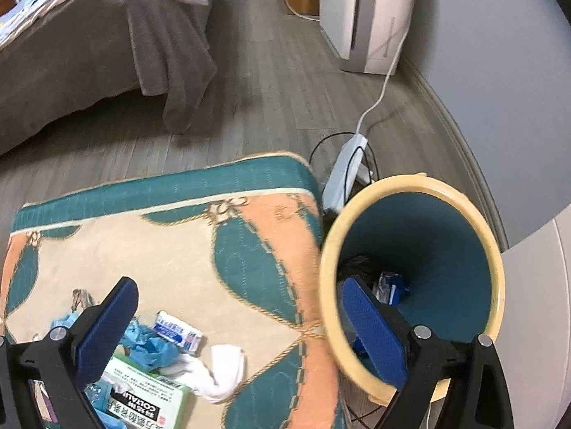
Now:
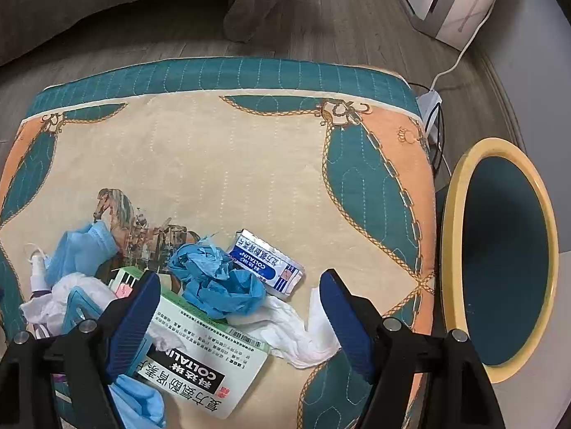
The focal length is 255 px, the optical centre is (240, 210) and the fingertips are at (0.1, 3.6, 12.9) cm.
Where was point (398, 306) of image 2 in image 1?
[284, 353]
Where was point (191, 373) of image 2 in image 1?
[140, 407]
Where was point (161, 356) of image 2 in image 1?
[120, 396]
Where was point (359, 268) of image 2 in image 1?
[245, 328]
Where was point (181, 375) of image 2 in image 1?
[134, 409]
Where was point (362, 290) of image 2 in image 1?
[250, 344]
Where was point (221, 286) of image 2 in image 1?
[144, 348]
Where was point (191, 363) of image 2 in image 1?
[138, 401]
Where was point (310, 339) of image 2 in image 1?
[214, 381]
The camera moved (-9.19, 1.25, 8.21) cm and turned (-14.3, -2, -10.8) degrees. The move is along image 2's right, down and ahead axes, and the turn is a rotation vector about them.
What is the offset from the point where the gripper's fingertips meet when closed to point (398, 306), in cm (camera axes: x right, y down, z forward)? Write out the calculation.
Match in image 1: (284, 353)
Lens distortion: too large to triangulate
Depth by eye ≈ 15.8 cm
Right of the camera ≈ 12.2 cm
Down from the camera ≈ 7.4 cm
From the fingertips = (right, down, depth) − fingertips = (12.2, 7.4, 15.8) − (0.1, 3.6, 12.9) = (12.1, 3.8, 2.9) cm
Between the fingers? no
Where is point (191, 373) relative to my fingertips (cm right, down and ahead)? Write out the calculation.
Match in image 1: (140, 407)
Lens distortion: too large to triangulate
Depth by eye ≈ 15.2 cm
Right of the camera ≈ -3.5 cm
Down from the camera ≈ 11.6 cm
From the fingertips = (right, down, depth) − fingertips = (-3.5, 11.6, 15.2) − (0.1, 3.6, 12.9) = (-3.6, 8.0, 2.3) cm
Between the fingers? no
